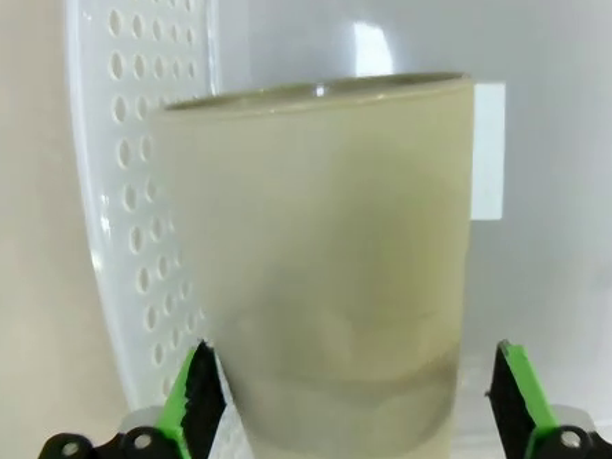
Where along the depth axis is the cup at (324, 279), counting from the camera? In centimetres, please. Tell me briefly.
Roughly 9.3 cm.
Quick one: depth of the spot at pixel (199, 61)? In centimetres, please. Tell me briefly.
Roughly 18.0 cm.
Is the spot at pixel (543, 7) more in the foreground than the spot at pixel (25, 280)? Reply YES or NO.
YES
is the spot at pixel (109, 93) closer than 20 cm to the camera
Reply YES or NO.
YES
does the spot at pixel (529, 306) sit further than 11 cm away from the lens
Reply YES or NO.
YES
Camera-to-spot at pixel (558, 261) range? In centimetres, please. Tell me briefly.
18.4 cm, roughly.
